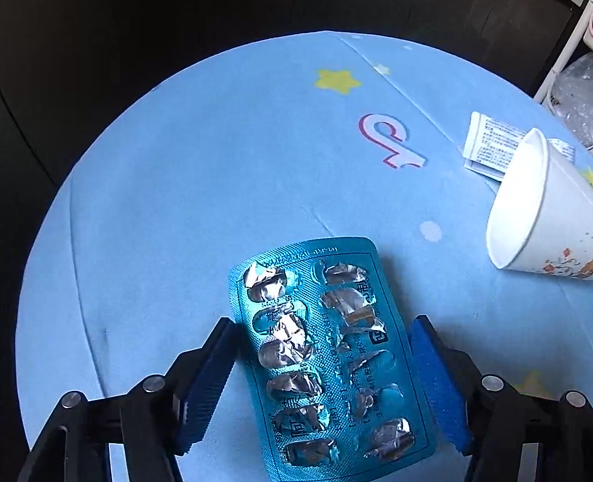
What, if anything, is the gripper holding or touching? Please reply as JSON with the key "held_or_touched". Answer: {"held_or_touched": "teal blister pack"}
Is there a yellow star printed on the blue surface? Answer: Yes, there is.
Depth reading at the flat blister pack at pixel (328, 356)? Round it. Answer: 11cm
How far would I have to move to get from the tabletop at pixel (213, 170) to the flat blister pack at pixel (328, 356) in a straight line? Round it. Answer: 12cm
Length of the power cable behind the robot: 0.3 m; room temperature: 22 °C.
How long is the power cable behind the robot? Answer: 0.3 m
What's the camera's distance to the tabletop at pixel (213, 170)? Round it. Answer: 17cm
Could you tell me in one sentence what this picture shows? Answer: A black two-fingered gripper is positioned around a teal blister pack with torn foil on a light blue surface, with a paper cup and a small white packet off to the right.
